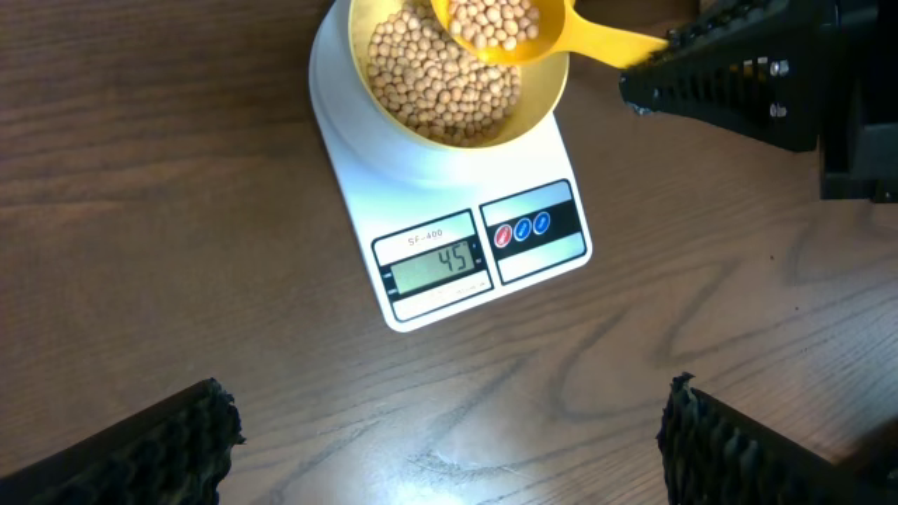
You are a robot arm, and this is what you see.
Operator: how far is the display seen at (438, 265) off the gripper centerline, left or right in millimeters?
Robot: left 9mm
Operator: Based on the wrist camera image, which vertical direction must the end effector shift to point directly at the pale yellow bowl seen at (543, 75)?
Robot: up
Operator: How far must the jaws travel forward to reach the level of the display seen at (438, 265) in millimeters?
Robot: approx. 187mm
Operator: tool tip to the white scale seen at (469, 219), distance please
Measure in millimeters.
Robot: approx. 206mm
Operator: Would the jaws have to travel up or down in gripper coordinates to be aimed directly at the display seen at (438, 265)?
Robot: down
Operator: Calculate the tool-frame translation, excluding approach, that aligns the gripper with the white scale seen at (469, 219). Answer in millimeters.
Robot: right 11mm and down 38mm
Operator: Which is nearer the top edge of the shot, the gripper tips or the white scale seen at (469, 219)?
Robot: the white scale seen at (469, 219)
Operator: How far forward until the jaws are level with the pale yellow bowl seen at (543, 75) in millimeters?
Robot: approx. 213mm
